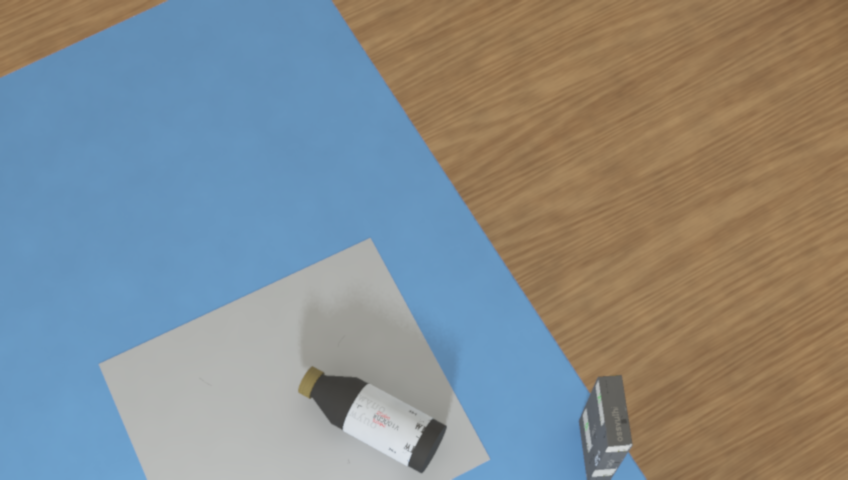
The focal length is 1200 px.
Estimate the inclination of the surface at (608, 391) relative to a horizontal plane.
Approx. 0°.
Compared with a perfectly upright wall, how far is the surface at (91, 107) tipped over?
Approx. 90°.
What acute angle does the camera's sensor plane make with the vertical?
Approx. 66°.
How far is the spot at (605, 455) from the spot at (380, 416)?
Approx. 0.221 meters.
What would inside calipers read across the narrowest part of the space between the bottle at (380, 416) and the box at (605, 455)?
Approx. 0.133 meters.
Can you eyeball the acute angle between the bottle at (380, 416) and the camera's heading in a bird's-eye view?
Approx. 61°.
